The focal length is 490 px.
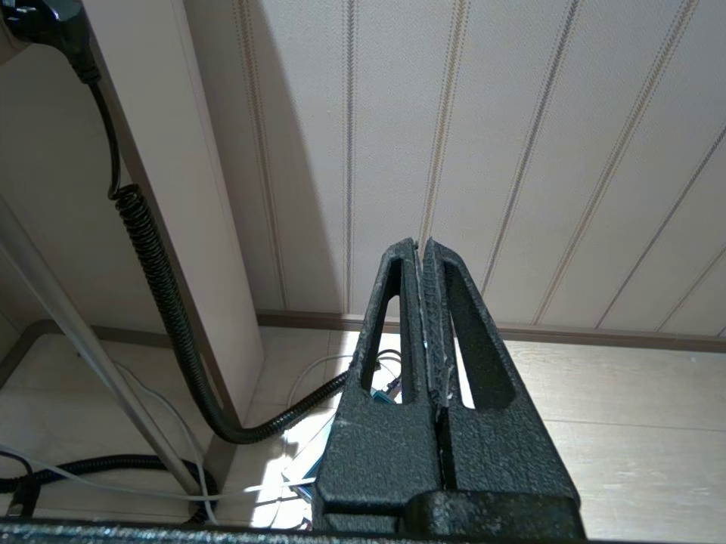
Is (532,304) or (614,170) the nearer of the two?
(614,170)

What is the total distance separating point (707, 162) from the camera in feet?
1.914

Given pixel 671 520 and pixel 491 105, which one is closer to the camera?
pixel 491 105

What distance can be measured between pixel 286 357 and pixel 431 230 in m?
0.429

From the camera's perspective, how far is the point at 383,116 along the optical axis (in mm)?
590

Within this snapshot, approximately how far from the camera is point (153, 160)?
446 millimetres

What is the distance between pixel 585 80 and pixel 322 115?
303 millimetres

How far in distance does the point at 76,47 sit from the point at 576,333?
0.905m

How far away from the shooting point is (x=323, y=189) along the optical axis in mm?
692

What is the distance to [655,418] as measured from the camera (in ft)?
2.838

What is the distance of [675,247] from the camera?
70.0cm

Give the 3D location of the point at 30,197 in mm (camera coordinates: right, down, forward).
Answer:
(-461, -103, 688)

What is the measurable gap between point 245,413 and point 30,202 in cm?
46.3

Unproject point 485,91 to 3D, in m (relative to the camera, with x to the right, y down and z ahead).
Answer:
(0.138, -0.205, 0.549)

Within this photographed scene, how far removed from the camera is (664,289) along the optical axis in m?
0.790

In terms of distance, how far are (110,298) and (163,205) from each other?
0.505m

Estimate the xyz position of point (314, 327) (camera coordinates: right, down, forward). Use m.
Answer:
(-0.098, 0.113, 1.004)

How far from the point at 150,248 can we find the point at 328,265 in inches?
15.22

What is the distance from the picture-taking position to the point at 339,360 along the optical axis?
3.197 feet

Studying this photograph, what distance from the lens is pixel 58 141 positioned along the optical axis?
61.7cm

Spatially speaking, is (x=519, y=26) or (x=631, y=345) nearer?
(x=519, y=26)
